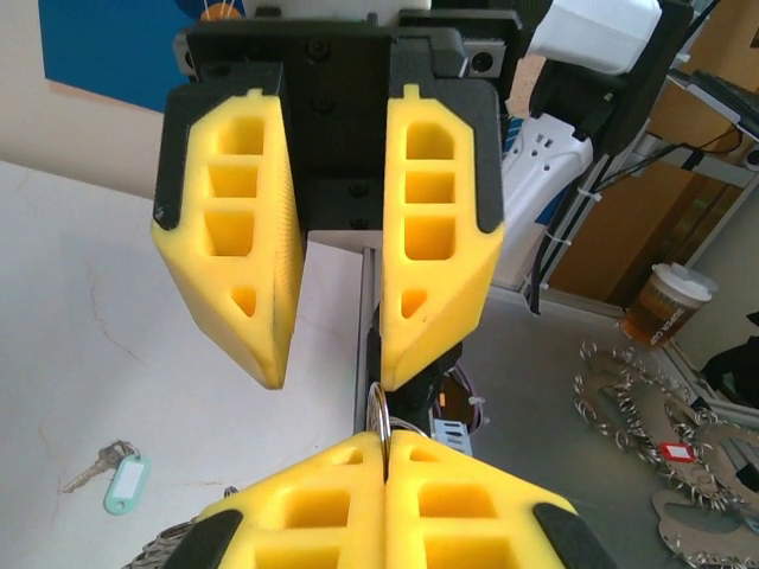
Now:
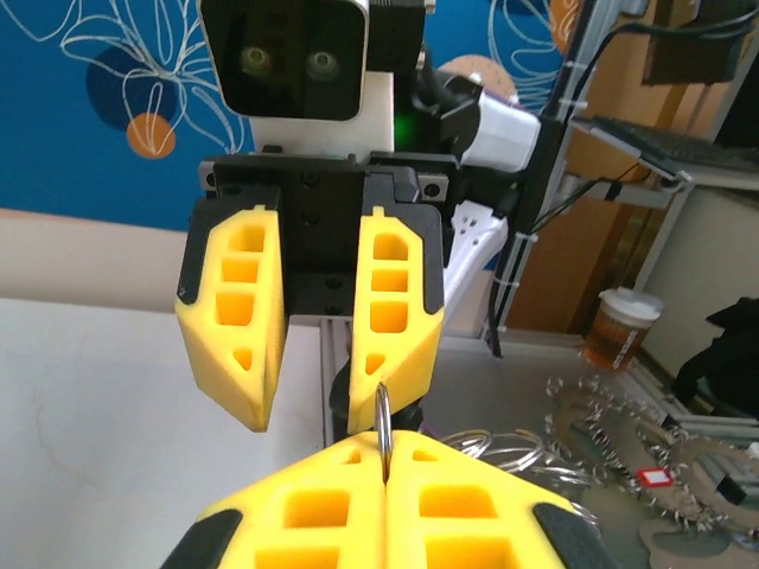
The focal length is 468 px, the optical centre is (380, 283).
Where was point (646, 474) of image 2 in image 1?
[669, 448]
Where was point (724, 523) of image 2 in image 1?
[738, 506]
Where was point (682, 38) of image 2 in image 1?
out of view
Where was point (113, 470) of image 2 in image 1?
[158, 351]
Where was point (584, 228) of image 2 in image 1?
[646, 198]
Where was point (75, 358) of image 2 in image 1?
[127, 244]
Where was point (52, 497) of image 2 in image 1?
[103, 365]
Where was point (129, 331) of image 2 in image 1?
hidden
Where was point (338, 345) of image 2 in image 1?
[379, 274]
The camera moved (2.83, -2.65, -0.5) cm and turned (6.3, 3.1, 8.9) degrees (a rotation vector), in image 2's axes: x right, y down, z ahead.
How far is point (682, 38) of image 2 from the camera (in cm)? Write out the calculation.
In image 1: out of view, so can't triangulate
Estimated depth ≈ 42.8 cm
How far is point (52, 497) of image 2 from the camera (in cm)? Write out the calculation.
In image 1: (103, 365)
Lens distortion: small
Without the rotation = (103, 365) rotated by (-6.3, -3.1, -8.9) degrees = (80, 470)
Disparity in x = 80 - 52 = 28 px
Pixels from centre = 80 - 380 = -300 px
Depth = (focal length × move right - pixels from centre × move ahead) / disparity = (468 × 2.83 - (-300) × (-0.5)) / 28 = (1324.44 - 150) / 28 = 1174.44 / 28 = 41.9 cm
